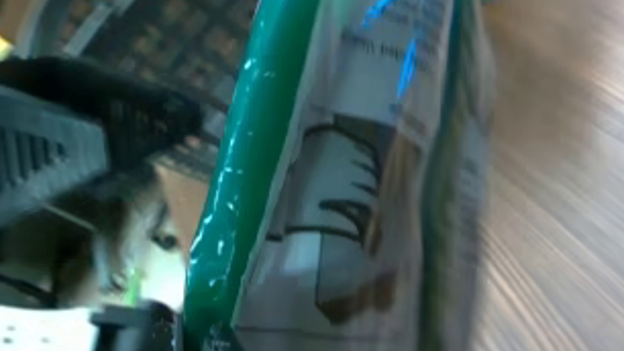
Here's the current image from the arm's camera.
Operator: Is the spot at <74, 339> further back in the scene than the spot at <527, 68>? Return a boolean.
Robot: False
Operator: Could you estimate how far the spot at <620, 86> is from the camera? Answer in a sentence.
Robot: Relative to the camera, the spot at <620, 86> sits at a depth of 49.6 cm.
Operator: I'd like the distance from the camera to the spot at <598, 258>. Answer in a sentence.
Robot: Looking through the camera, the spot at <598, 258> is about 45.5 cm away.
